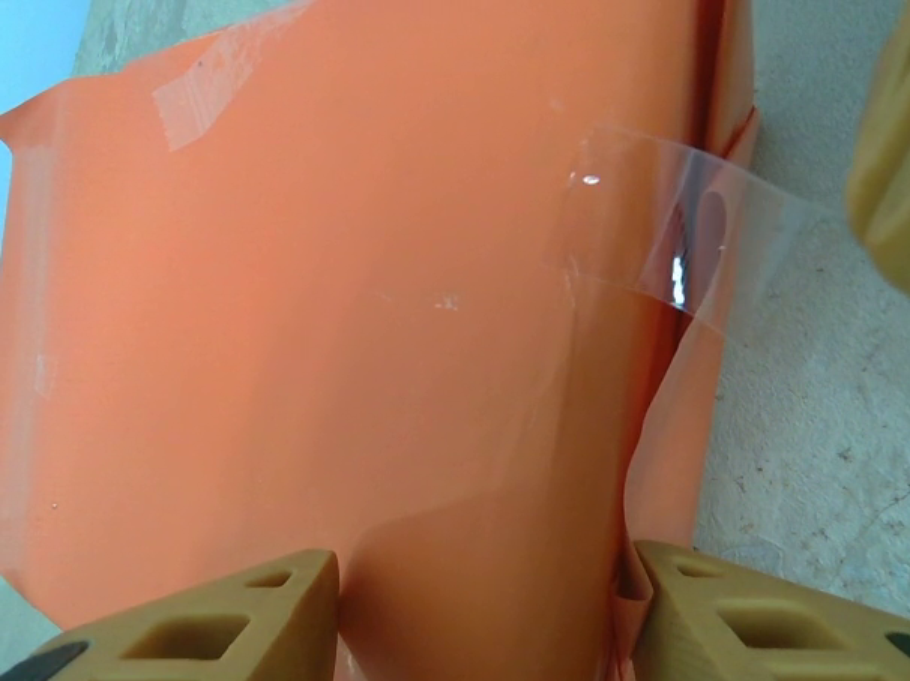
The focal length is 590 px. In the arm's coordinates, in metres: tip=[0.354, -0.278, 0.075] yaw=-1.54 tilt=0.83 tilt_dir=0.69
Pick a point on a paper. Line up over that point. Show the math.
Paper: at (347, 332)
Where the gripper would land: (479, 569)
Offset right in the picture ≈ -0.017 m
Offset up in the picture ≈ 0.039 m
Picture right, in the arm's axes = (cos(yaw), sin(yaw)) = (cos(-1.54), sin(-1.54)) = (0.031, -1.000)
Picture up, in the arm's axes = (-sin(yaw), cos(yaw)) = (1.000, 0.031)
Move = offset right × picture right + offset up × picture up = -0.017 × (0.031, -1.000) + 0.039 × (1.000, 0.031) = (0.038, 0.018) m
New position = tip + move = (0.354, -0.278) + (0.038, 0.018) = (0.392, -0.260) m
Distance to move = √(0.038² + 0.018²) = 0.042 m
Lined up before the move (within 0.02 m)? 0.042 ≥ 0.02, so no
